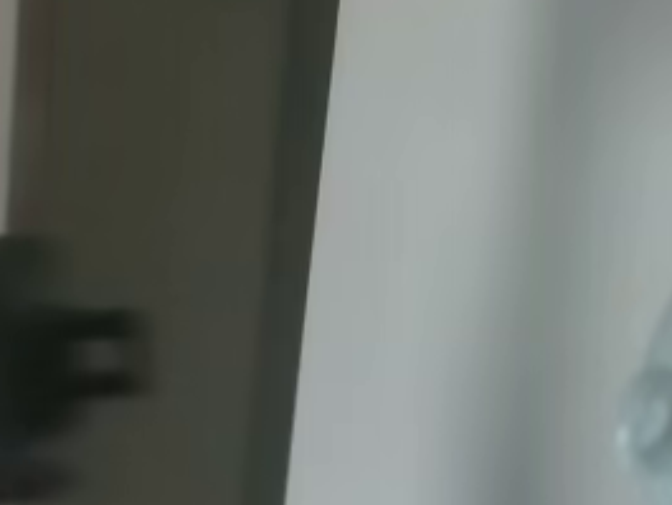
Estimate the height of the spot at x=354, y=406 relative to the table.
0.0 inches.
